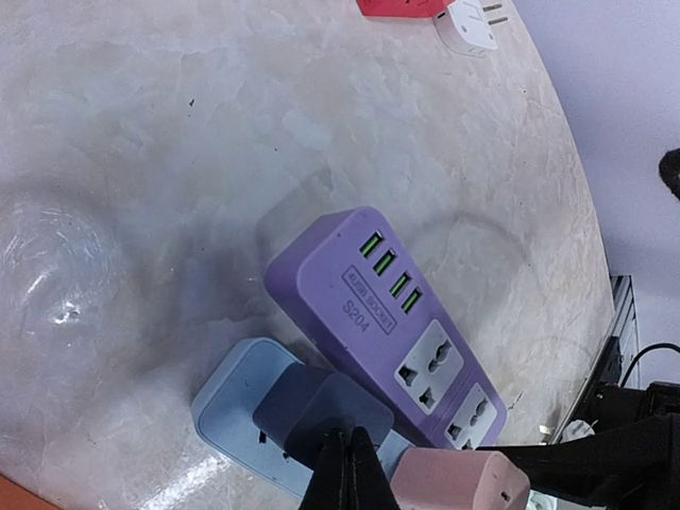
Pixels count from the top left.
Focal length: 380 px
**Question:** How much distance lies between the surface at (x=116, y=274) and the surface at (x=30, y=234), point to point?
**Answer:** 3.8 centimetres

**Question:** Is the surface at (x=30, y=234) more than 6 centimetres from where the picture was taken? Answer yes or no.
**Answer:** yes

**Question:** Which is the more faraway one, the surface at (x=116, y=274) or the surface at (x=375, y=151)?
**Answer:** the surface at (x=375, y=151)

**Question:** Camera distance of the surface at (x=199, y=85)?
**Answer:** 14.2 centimetres

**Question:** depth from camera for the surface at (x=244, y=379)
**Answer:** 12.0 centimetres

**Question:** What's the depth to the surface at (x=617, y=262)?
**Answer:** 44.7 centimetres

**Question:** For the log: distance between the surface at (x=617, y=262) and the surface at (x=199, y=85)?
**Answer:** 56.3 centimetres

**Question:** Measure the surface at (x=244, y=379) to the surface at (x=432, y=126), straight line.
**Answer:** 17.8 centimetres

